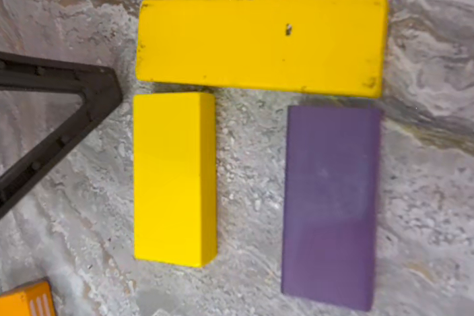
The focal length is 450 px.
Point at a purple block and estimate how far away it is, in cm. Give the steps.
Pixel: (334, 137)
Endpoints: (284, 206), (376, 209)
Size in pixels = sqrt((376 - 284)**2 + (209 - 206)**2) = 92 px
Physical size ~ 2.9 cm
Depth = focal length * physical size / size in pixels = 450 * 2.9 / 92 = 14.2 cm
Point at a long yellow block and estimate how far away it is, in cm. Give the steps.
Pixel: (308, 45)
Endpoints: (139, 29), (385, 47)
Size in pixels = sqrt((385 - 139)**2 + (47 - 29)**2) = 247 px
Physical size ~ 9.0 cm
Depth = focal length * physical size / size in pixels = 450 * 9.0 / 247 = 16.4 cm
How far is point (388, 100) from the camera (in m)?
0.153
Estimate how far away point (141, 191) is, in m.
0.178
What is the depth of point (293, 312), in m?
0.167
